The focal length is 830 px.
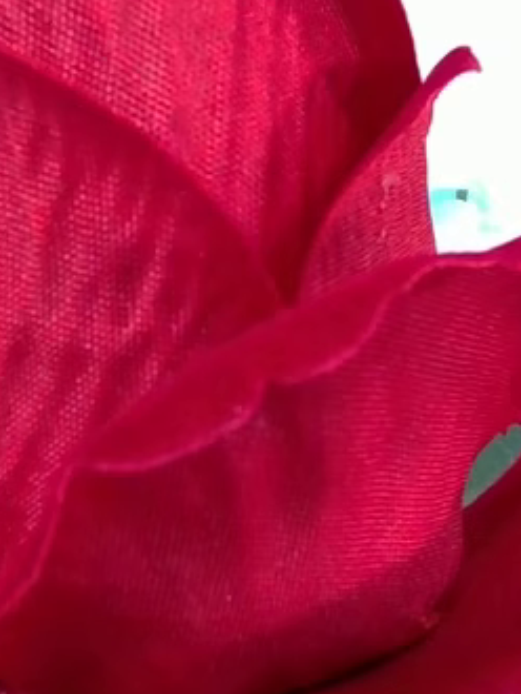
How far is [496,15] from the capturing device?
36.3 centimetres

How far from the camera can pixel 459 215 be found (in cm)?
33.3

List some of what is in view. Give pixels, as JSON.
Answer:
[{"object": "bloom", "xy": [200, 314]}]

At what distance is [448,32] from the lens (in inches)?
13.93

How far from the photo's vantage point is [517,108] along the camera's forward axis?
353 mm
